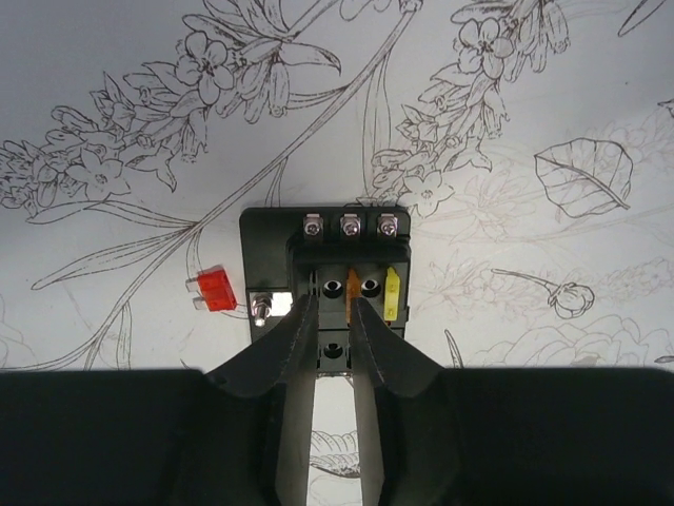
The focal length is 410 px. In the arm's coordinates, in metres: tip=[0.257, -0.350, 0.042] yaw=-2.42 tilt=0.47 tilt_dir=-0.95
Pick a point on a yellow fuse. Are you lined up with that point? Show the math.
Yellow fuse: pixel (392, 295)
Where the gripper would land: (319, 284)
Error right in the image ~ 0.029 m
Error up in the image ~ -0.005 m
Image right, in the arm's axes = (cos(yaw), sin(yaw)) = (cos(-2.42), sin(-2.42)) = (-0.751, -0.661)
Image up, in the arm's axes = (-sin(yaw), cos(yaw)) = (0.661, -0.751)
Move = error right * image right + error up * image up = 0.029 * (-0.751, -0.661) + (-0.005) * (0.661, -0.751) = (-0.025, -0.015) m
Target = tip + move = (0.257, -0.350) + (-0.025, -0.015) = (0.232, -0.365) m
Length of the move = sqrt((-0.025)**2 + (-0.015)**2) = 0.029 m
Lined up (within 0.02 m)? 0.029 >= 0.02, so no
